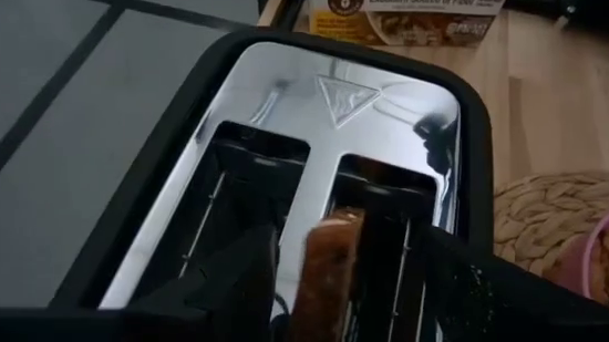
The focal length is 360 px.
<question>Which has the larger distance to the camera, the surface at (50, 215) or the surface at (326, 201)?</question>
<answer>the surface at (50, 215)</answer>
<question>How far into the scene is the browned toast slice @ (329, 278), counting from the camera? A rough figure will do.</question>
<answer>approximately 9 centimeters</answer>
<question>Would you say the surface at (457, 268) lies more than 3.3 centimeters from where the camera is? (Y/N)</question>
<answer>Y</answer>
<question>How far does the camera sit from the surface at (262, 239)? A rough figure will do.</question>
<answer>approximately 9 centimeters</answer>
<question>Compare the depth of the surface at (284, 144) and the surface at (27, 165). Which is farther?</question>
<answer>the surface at (27, 165)</answer>
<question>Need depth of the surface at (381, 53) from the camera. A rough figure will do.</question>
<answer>approximately 15 centimeters</answer>
